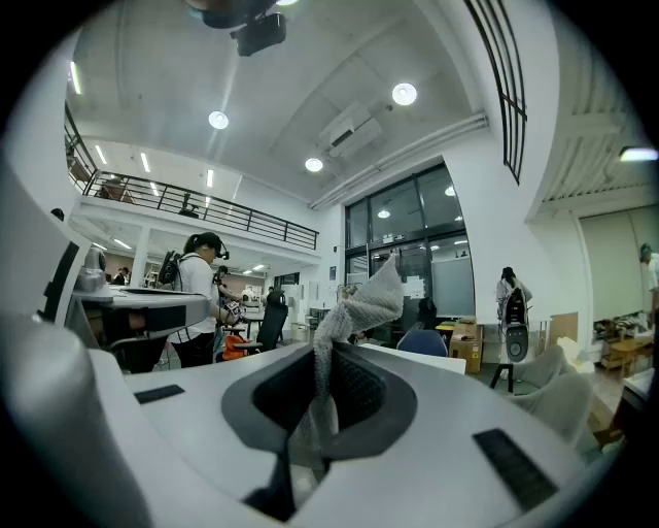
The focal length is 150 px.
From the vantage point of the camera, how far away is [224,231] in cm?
363.3

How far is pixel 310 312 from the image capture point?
5176 mm

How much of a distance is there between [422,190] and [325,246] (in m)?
3.578

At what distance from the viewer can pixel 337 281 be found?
4.891 meters

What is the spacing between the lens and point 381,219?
176.56 inches

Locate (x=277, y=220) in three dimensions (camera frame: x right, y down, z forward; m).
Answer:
(-1.643, -1.559, 5.031)

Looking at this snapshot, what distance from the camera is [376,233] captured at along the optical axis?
4555mm

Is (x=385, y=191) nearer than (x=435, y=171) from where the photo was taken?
No

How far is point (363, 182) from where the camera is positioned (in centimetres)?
460.6

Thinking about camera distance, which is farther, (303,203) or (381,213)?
(303,203)

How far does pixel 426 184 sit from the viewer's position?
11.410 ft

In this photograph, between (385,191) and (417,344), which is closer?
(417,344)

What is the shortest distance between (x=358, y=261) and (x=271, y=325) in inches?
149.19

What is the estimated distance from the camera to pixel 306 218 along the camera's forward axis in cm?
589.2

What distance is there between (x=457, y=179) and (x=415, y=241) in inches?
71.03

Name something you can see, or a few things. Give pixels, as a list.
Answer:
- cloth (362, 308)

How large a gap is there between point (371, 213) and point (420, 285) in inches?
107.51

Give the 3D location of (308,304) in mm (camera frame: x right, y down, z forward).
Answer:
(-600, 1334, 5230)
